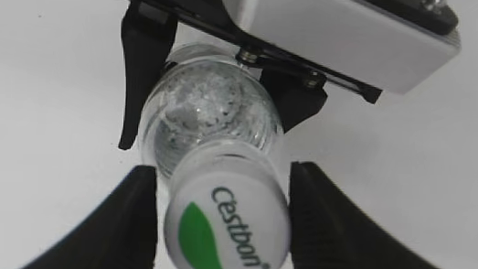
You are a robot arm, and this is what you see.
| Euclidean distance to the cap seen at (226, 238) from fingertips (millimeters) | 16 |
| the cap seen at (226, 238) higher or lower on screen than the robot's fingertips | lower |
